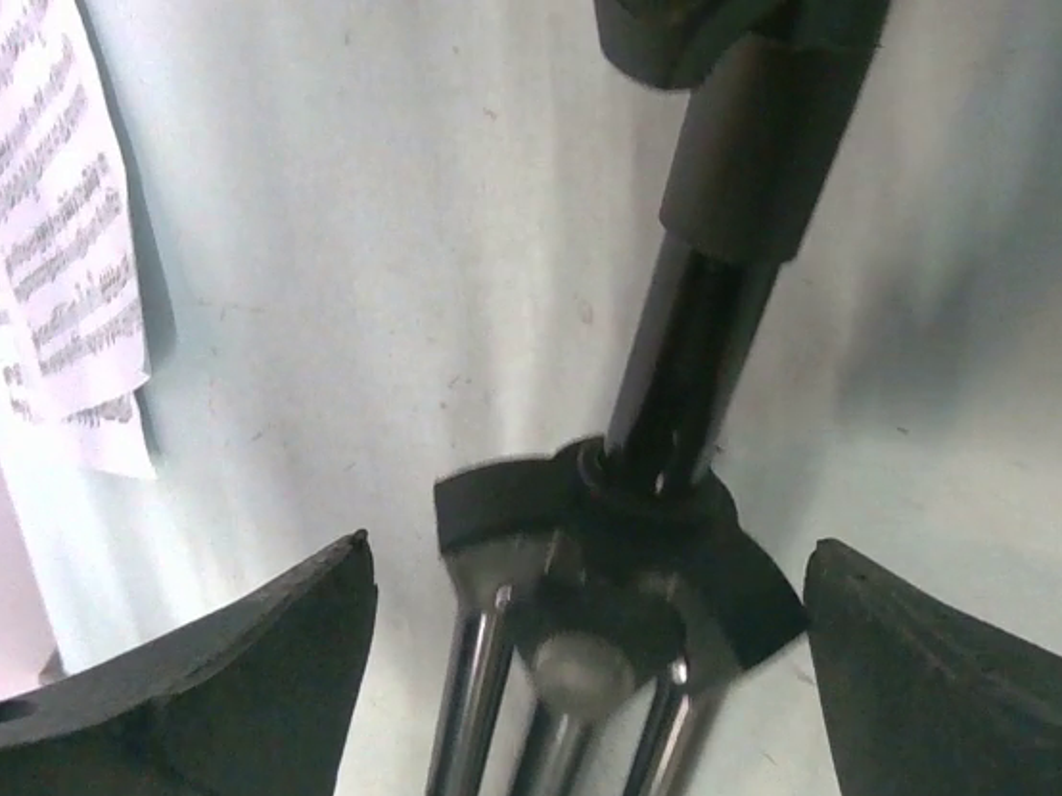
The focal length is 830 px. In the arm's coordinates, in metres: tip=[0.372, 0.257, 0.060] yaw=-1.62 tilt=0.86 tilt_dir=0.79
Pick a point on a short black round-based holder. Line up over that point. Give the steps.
Short black round-based holder: pixel (622, 585)
Going straight down, the gripper lands at: (588, 554)
Gap right in the image ≈ 0.018 m
Gap up in the image ≈ 0.006 m (measured in the arm's xy plane; from this camera angle, the point appears below the landing spot)
Image right, in the arm's axes = (cos(yaw), sin(yaw)) = (cos(-1.62), sin(-1.62)) = (-0.049, -0.999)
Image up, in the arm's axes = (-sin(yaw), cos(yaw)) = (0.999, -0.049)
Move = gap right × image right + gap up × image up = 0.018 × (-0.049, -0.999) + 0.006 × (0.999, -0.049) = (0.005, -0.018) m
Goal = tip + move = (0.372, 0.257) + (0.005, -0.018) = (0.377, 0.239) m
Distance to move = √(0.005² + (-0.018)²) = 0.019 m
Lined up already (within 0.02 m)? 0.019 < 0.02, so yes
